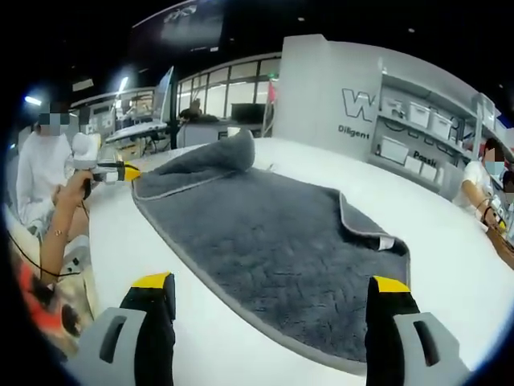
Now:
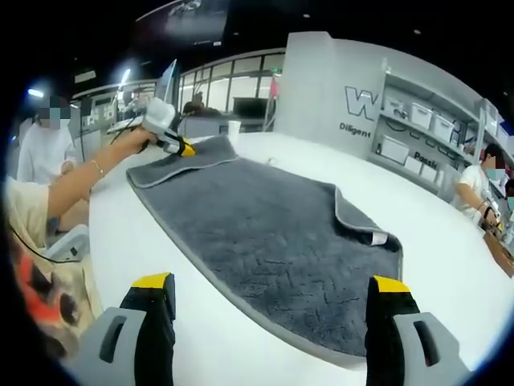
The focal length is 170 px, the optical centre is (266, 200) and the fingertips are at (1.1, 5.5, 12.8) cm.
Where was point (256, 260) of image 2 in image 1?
[264, 272]
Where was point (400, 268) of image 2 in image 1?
[408, 273]
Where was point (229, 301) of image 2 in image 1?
[239, 316]
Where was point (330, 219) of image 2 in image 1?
[336, 225]
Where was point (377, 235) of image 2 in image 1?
[384, 239]
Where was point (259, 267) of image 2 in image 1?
[267, 279]
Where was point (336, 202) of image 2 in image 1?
[341, 207]
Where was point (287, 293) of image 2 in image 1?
[297, 305]
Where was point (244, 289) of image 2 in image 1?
[254, 303]
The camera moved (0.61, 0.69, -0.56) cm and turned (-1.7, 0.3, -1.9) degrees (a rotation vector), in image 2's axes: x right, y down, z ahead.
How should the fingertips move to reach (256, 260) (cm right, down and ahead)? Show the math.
In image 1: (264, 272)
Lens distortion: small
Corrected for the turn = (264, 272) rotated by (1.7, -0.3, 1.9) degrees = (261, 266)
Disparity in y = 266 − 260 = 6 px, too small to triangulate
Estimated depth ≈ 18.9 cm
Right of the camera ≈ -1.1 cm
Down from the camera ≈ 7.0 cm
From the fingertips = (right, down, depth) − fingertips = (-1.1, 7.0, 18.9) − (1.1, 5.5, 12.8) = (-2.2, 1.5, 6.1) cm
Between the fingers? no
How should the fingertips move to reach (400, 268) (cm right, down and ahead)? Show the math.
In image 1: (408, 273)
Lens distortion: too large to triangulate
Estimated depth ≈ 18.1 cm
Right of the camera ≈ 20.1 cm
Down from the camera ≈ 10.3 cm
From the fingertips = (right, down, depth) − fingertips = (20.1, 10.3, 18.1) − (1.1, 5.5, 12.8) = (19.0, 4.8, 5.3) cm
Between the fingers? no
